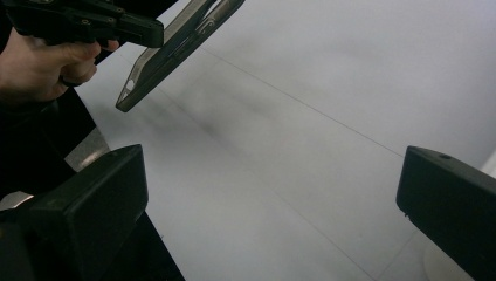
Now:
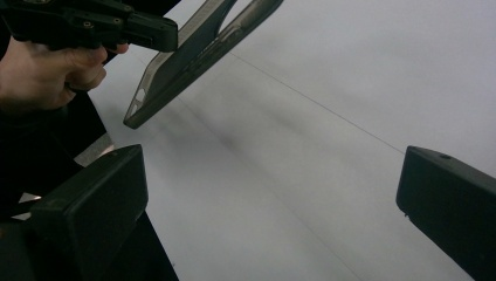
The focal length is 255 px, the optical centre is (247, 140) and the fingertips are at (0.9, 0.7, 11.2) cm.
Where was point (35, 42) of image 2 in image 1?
[36, 37]
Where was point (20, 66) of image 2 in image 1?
[20, 58]
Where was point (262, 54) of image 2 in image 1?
[240, 55]
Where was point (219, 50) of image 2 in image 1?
[197, 39]
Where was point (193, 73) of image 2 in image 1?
[177, 58]
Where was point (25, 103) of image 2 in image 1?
[21, 93]
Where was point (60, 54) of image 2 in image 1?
[58, 48]
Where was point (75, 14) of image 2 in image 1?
[74, 13]
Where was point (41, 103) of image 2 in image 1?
[36, 94]
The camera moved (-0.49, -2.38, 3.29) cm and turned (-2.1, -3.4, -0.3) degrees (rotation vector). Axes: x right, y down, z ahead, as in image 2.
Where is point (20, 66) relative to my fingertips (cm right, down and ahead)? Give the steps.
Same point in image 1: (20, 58)
Lens distortion: small
Without the rotation = (20, 58) rotated by (2.1, 3.4, 0.3) degrees = (44, 51)
Parallax in x = 44 − 20 = 24 px
Pixels from centre = 44 − 247 = -203 px
Depth = (focal length × move right − pixels from centre × move ahead) / parallax = (255 × (-0.49) − (-203) × 3.29) / 24 = (-124.95 − (-667.87)) / 24 = 542.92 / 24 = 22.6 cm
Right of the camera ≈ -20.3 cm
Down from the camera ≈ -6.6 cm
From the fingertips = (right, down, depth) − fingertips = (-20.3, -6.6, 22.6) − (0.9, 0.7, 11.2) = (-21.2, -7.3, 11.4) cm
Between the fingers? no
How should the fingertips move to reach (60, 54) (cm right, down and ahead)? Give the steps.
Same point in image 1: (58, 48)
Lens distortion: small
Without the rotation = (58, 48) rotated by (2.1, 3.4, 0.3) degrees = (79, 40)
Parallax in x = 79 − 60 = 19 px
Pixels from centre = 79 − 247 = -168 px
Depth = (focal length × move right − pixels from centre × move ahead) / parallax = (255 × (-0.49) − (-168) × 3.29) / 19 = (-124.95 − (-552.72)) / 19 = 427.77 / 19 = 22.5 cm
Right of the camera ≈ -16.7 cm
Down from the camera ≈ -7.6 cm
From the fingertips = (right, down, depth) − fingertips = (-16.7, -7.6, 22.5) − (0.9, 0.7, 11.2) = (-17.6, -8.3, 11.3) cm
Between the fingers? no
